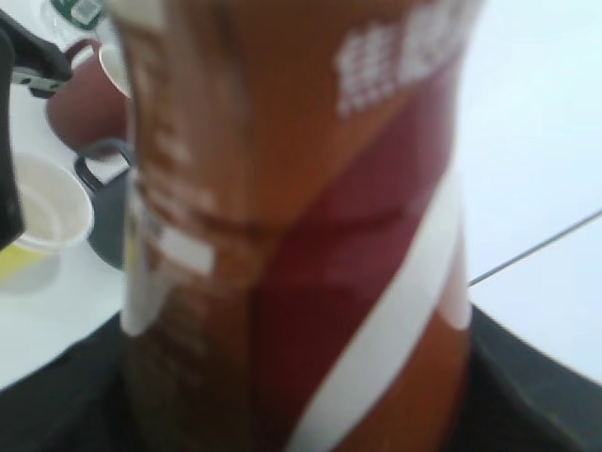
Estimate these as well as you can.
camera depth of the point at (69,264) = 340 mm.
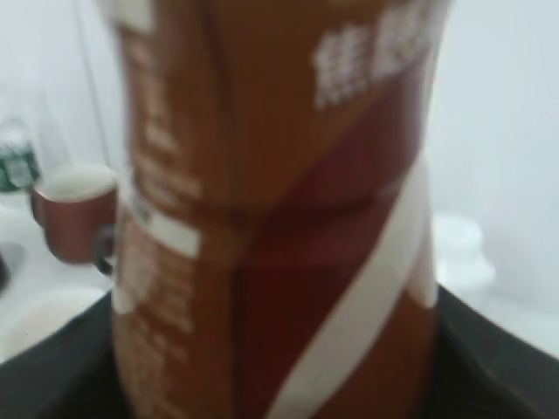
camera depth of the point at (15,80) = 619 mm.
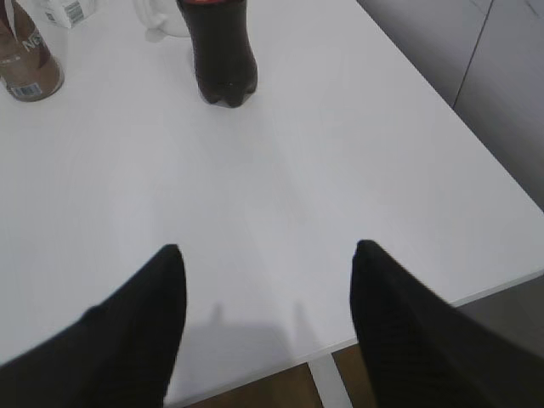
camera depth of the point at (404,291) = 89 mm.
